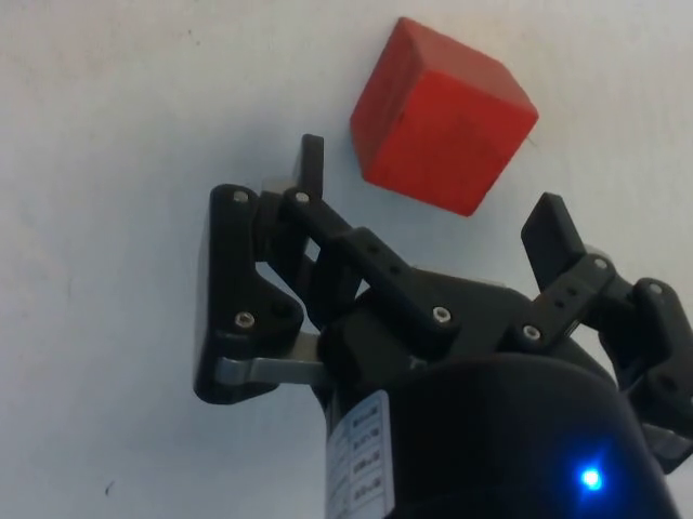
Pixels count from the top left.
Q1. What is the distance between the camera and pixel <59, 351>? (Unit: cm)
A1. 35 cm

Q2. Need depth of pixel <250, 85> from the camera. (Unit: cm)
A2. 27 cm

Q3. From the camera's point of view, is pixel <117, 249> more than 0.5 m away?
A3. no

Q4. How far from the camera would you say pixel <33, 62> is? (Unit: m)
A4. 0.26 m

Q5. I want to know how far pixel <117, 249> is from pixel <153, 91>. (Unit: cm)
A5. 8 cm

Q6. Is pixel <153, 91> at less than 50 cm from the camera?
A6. yes

